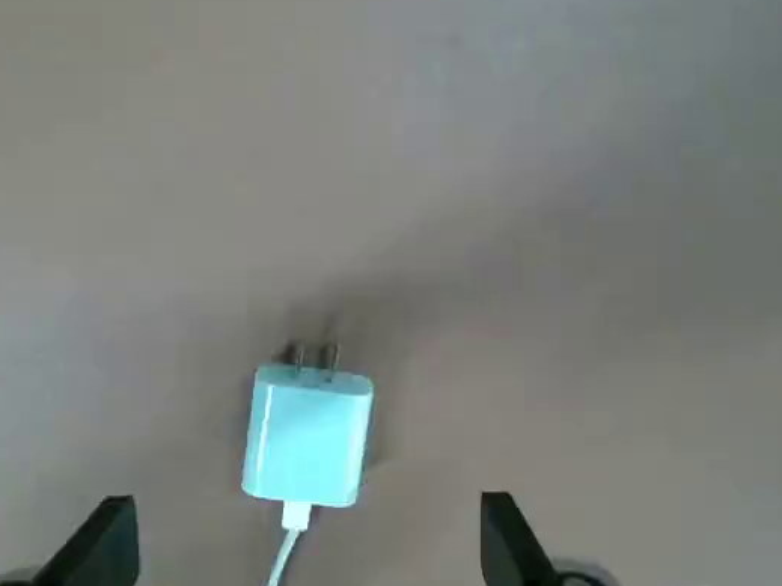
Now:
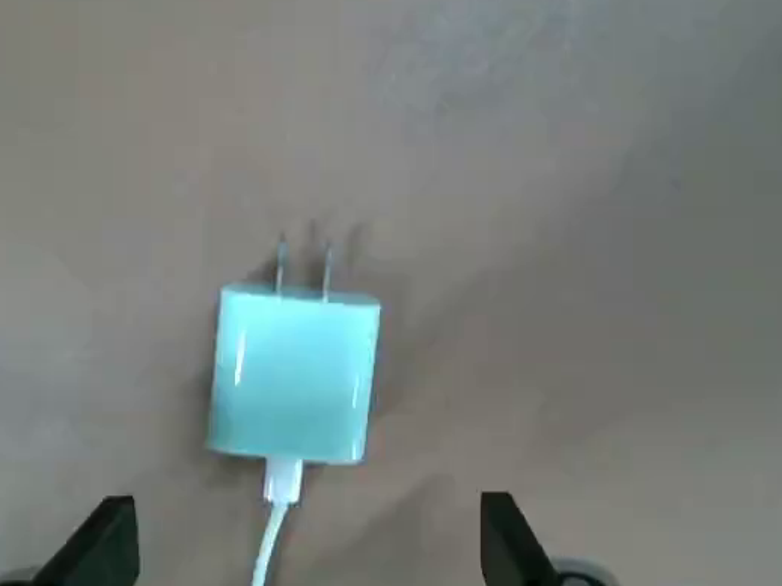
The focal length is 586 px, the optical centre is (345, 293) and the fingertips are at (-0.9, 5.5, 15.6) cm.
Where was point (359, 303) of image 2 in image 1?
[356, 393]
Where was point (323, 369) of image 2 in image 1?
[328, 440]
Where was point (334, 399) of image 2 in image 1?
[336, 461]
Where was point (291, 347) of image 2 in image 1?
[305, 423]
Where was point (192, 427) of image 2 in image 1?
[229, 448]
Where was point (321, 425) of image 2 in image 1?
[326, 480]
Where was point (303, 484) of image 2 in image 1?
[312, 516]
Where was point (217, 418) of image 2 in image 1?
[248, 469]
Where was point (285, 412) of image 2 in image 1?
[299, 469]
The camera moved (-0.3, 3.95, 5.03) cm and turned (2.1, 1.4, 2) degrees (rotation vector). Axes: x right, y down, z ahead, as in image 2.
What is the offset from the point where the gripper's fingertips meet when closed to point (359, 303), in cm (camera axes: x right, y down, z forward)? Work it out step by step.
Match in image 1: (356, 393)
Lens distortion: small
Without the rotation = (356, 393) rotated by (-2.1, -1.4, -2) degrees = (346, 415)
Parallax in y = 415 - 303 = 112 px
Pixels from centre = 415 - 293 = 122 px
Depth = (focal length * move down - pixels from centre * move ahead) / parallax = (586 * 3.95 - 122 * 5.03) / 112 = (2314.7 - 613.66) / 112 = 1701.04 / 112 = 15.2 cm
Right of the camera = (x - centre x) * depth / focal length = (359 - 345) * 15.2 / 586 = 0.4 cm
Down from the camera = (y - centre y) * depth / focal length = (303 - 293) * 15.2 / 586 = 0.3 cm
Offset = (right, down, depth) - fingertips = (0.4, 0.3, 15.2) - (-0.9, 5.5, 15.6) = (1.3, -5.2, -0.4) cm
Between the fingers? no
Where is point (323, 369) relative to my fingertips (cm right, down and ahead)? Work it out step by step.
Match in image 1: (328, 440)
Lens distortion: small
Without the rotation = (328, 440) rotated by (-2.1, -1.4, -2) degrees = (319, 464)
Parallax in y = 464 - 369 = 95 px
Pixels from centre = 464 - 293 = 171 px
Depth = (focal length * move down - pixels from centre * move ahead) / parallax = (586 * 3.95 - 171 * 5.03) / 95 = (2314.7 - 860.13) / 95 = 1454.57 / 95 = 15.3 cm
Right of the camera = (x - centre x) * depth / focal length = (323 - 345) * 15.3 / 586 = -0.6 cm
Down from the camera = (y - centre y) * depth / focal length = (369 - 293) * 15.3 / 586 = 2.0 cm
Offset = (right, down, depth) - fingertips = (-0.6, 2.0, 15.3) - (-0.9, 5.5, 15.6) = (0.3, -3.5, -0.3) cm
Between the fingers? no
